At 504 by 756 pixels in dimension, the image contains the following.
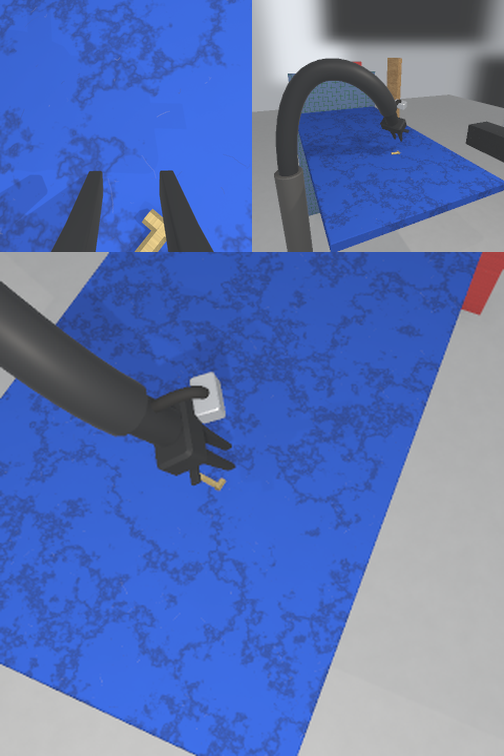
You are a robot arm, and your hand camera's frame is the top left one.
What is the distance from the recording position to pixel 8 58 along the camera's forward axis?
23.4cm

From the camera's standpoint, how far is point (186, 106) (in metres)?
0.210

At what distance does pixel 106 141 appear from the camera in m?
0.208

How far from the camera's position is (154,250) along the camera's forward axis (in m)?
0.178

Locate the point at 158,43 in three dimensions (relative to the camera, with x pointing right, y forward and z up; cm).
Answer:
(2.2, 22.6, 5.5)

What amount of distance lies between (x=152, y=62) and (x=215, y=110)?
5.2 cm

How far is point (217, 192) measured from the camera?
0.629 feet

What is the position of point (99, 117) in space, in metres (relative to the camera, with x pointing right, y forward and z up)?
(-0.017, 0.213, 0.006)

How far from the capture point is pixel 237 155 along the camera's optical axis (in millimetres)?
197

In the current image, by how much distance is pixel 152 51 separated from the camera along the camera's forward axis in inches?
8.83

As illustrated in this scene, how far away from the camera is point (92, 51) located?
9.00 inches

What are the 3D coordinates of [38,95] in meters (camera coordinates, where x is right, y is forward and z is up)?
(-0.059, 0.222, 0.020)

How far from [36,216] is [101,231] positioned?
0.130 ft

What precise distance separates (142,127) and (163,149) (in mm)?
19

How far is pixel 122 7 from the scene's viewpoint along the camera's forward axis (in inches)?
9.35
